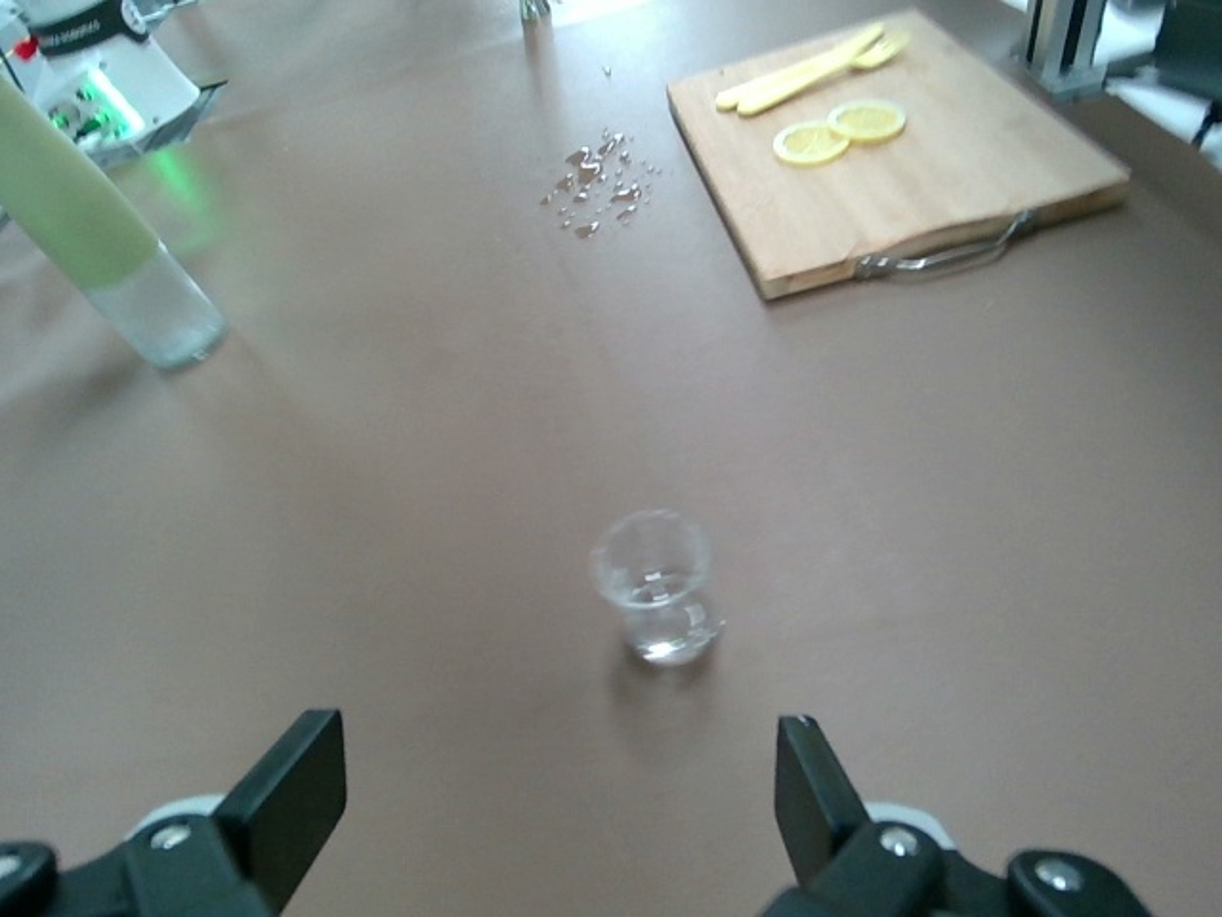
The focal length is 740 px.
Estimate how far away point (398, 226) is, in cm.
67.9
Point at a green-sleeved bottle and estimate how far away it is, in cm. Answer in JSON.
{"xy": [98, 234], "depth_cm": 53.3}
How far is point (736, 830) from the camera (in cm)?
29.3
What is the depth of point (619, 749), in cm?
32.4
